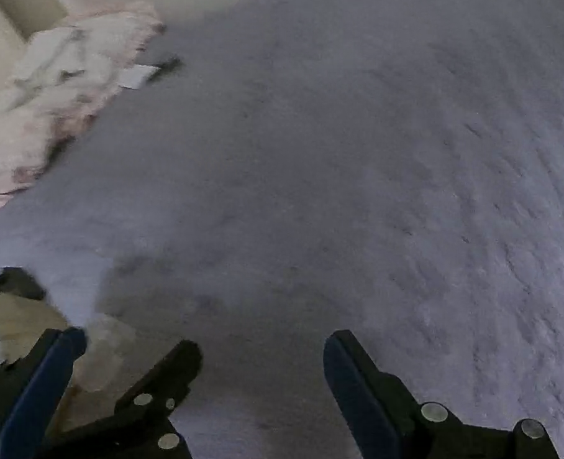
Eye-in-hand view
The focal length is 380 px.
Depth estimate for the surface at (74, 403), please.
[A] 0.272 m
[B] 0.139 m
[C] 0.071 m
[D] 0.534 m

A

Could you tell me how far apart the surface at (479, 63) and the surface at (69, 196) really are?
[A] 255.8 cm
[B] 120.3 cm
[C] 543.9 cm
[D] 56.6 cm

D

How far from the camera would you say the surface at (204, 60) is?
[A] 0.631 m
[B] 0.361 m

A

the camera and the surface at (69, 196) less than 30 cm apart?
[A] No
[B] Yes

A

